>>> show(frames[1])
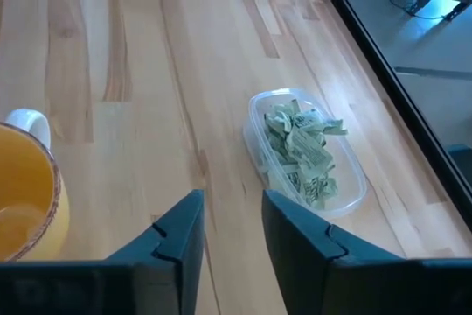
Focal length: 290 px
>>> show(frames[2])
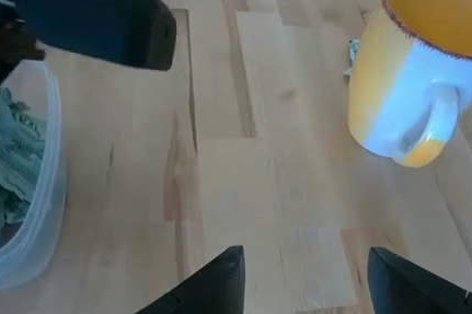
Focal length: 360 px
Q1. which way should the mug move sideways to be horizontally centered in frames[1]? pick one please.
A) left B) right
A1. B

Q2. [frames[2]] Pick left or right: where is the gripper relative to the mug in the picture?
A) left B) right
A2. A

